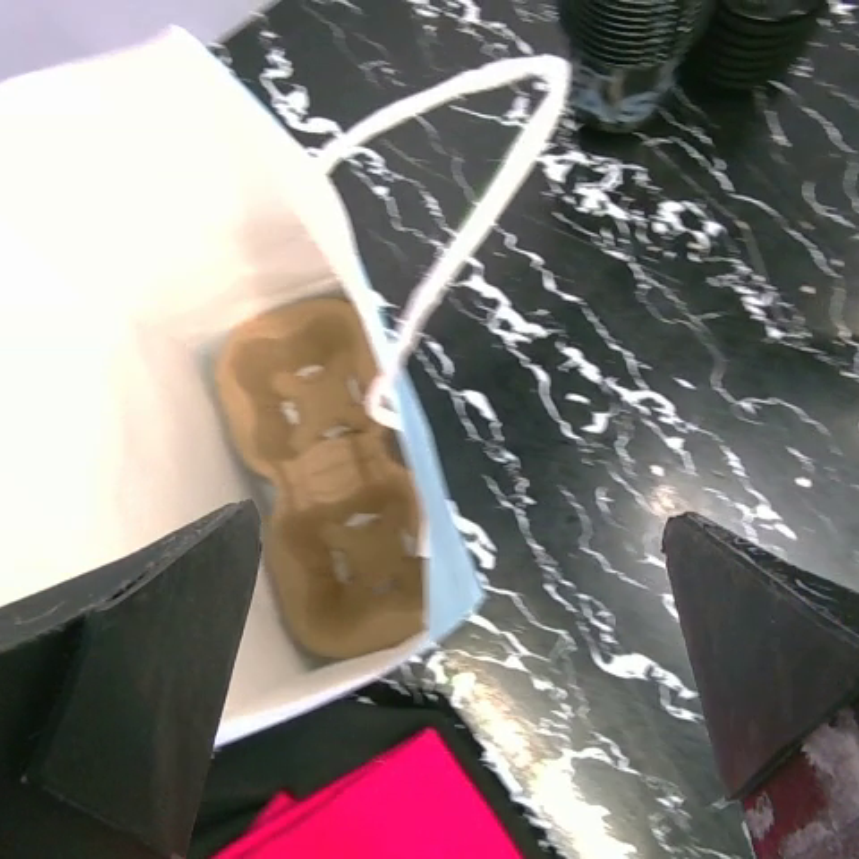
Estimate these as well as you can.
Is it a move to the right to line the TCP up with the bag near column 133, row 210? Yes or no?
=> no
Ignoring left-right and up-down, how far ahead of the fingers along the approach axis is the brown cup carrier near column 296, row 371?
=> approximately 24.8 centimeters
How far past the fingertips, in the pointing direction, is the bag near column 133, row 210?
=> approximately 18.4 centimeters
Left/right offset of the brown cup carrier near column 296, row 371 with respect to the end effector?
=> left by 11.8 centimeters
